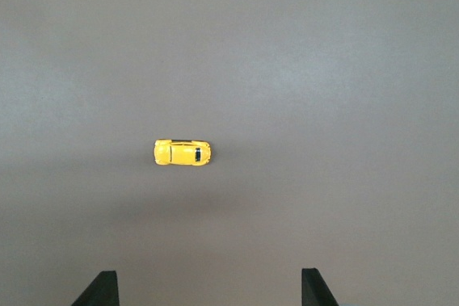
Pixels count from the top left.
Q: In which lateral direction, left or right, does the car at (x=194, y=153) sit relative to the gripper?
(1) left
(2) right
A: (1) left
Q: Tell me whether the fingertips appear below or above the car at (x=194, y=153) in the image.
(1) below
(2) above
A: (1) below
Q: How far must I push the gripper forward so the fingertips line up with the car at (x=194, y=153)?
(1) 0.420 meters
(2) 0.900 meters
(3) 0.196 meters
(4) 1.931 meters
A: (1) 0.420 meters
